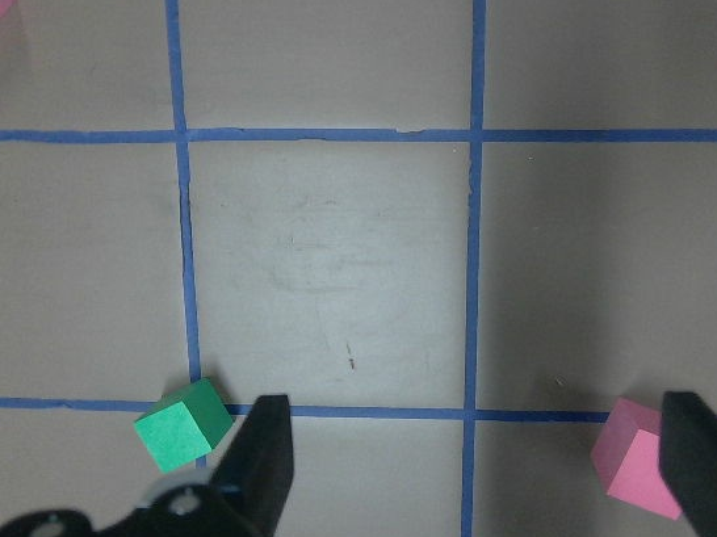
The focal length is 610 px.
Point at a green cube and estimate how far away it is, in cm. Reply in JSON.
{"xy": [185, 426], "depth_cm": 49.4}
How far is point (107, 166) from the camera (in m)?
0.51
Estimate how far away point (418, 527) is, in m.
0.56
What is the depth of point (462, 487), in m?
0.55
